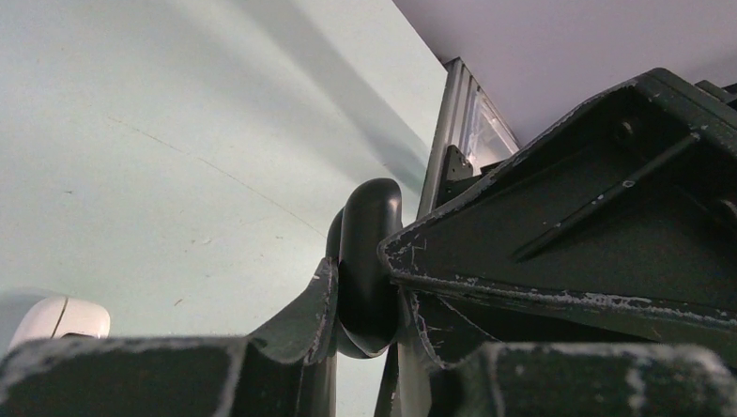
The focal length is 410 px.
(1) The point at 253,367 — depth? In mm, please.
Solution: 34
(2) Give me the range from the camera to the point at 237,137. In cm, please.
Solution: 38.9
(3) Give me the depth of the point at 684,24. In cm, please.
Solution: 63.2
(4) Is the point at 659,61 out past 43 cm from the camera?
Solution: Yes
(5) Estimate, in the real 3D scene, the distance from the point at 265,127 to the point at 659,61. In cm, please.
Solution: 69.5
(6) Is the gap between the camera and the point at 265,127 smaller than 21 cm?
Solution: No
